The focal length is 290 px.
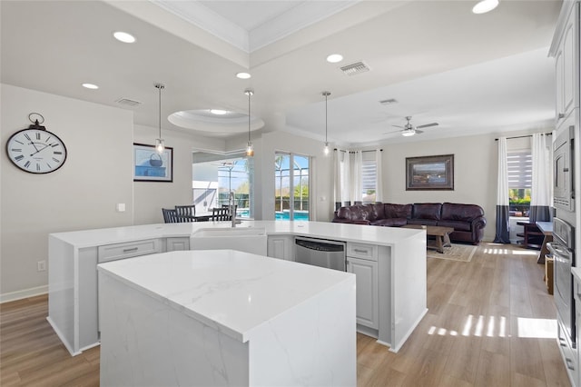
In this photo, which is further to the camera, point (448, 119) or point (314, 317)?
point (448, 119)

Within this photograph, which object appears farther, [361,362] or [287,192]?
[287,192]

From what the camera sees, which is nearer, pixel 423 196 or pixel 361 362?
pixel 361 362

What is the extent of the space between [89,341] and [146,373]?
5.17 ft

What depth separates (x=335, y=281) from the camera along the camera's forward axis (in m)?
1.17

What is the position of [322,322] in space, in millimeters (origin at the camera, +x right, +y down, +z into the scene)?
(118, 471, 1050)

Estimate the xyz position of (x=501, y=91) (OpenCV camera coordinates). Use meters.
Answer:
(3.19, -1.54, 4.32)

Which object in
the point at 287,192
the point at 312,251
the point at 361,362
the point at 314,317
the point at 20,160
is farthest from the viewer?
the point at 287,192

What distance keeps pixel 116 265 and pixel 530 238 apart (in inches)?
295

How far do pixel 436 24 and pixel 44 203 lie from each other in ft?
14.7

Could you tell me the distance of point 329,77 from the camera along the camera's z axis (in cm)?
303

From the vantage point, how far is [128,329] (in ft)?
4.04

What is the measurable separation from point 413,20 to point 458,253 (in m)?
4.76

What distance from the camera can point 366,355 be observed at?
7.04 ft

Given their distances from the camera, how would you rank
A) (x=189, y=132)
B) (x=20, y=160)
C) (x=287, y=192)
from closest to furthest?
(x=20, y=160)
(x=189, y=132)
(x=287, y=192)

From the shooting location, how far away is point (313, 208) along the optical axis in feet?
24.0

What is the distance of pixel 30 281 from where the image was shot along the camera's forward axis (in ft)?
11.2

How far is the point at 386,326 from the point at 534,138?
625 centimetres

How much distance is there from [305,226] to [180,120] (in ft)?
11.5

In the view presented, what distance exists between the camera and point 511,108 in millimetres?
5207

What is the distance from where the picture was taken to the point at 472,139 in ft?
22.9

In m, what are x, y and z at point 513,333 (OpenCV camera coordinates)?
(1.90, 1.20, 2.44)

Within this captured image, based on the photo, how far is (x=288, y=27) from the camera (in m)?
2.46
